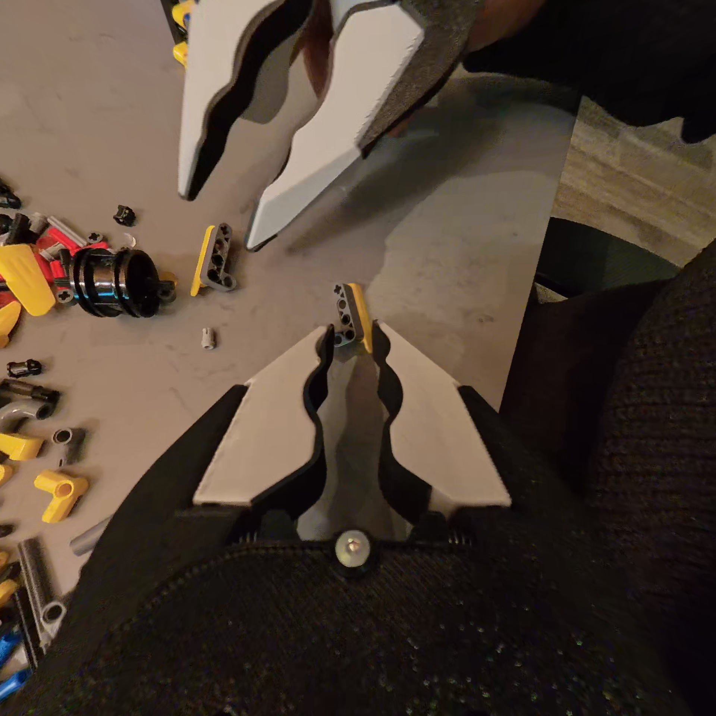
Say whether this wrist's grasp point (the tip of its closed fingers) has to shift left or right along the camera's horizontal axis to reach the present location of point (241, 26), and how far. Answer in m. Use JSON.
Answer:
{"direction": "left", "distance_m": 0.042}

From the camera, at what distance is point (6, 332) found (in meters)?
0.13

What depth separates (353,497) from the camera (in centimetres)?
14.1

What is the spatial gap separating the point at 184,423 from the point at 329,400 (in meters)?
0.07

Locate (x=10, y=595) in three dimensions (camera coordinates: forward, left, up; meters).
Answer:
(0.110, 0.128, -0.087)

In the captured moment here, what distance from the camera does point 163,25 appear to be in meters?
0.20

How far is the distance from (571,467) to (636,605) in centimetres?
5.1

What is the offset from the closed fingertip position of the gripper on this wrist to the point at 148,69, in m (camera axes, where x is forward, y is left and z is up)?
(0.038, 0.132, 0.169)

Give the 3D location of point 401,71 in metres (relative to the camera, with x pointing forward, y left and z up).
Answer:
(0.108, -0.016, 0.103)

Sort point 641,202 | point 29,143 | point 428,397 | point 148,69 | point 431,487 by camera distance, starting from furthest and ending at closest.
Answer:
1. point 641,202
2. point 148,69
3. point 29,143
4. point 428,397
5. point 431,487

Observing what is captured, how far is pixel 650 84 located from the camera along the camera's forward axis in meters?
0.19

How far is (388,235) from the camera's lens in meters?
0.18

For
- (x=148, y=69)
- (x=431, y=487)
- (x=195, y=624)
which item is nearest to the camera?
(x=195, y=624)

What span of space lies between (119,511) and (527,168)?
0.950ft

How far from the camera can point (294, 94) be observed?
204 mm

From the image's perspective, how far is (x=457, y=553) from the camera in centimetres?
5.1

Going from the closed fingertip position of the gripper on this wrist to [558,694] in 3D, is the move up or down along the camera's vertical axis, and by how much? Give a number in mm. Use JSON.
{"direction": "down", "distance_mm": 57}

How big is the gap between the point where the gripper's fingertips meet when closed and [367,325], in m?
0.008

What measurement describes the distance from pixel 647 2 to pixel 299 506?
0.29 m

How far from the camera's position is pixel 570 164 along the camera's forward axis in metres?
1.33

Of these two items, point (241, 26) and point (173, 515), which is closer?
point (173, 515)

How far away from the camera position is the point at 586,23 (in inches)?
6.63

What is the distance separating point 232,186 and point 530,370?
20.6cm

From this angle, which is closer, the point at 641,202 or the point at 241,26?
the point at 241,26

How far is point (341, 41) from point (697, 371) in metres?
0.18

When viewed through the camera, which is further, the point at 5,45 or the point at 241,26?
the point at 5,45

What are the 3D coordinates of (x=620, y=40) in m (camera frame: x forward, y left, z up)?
(0.172, -0.150, 0.182)
